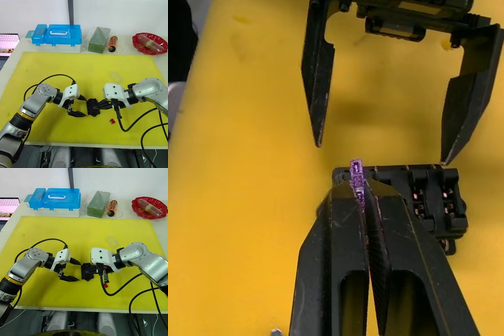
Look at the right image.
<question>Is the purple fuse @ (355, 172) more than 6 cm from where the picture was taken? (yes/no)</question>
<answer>Yes.</answer>
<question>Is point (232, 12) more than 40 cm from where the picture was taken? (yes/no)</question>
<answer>No.</answer>
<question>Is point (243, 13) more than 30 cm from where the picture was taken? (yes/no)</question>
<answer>No.</answer>
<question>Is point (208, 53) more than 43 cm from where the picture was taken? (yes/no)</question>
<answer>No.</answer>
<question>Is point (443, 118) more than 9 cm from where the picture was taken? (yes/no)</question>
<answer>Yes.</answer>
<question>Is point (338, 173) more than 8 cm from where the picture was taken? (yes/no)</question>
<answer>Yes.</answer>
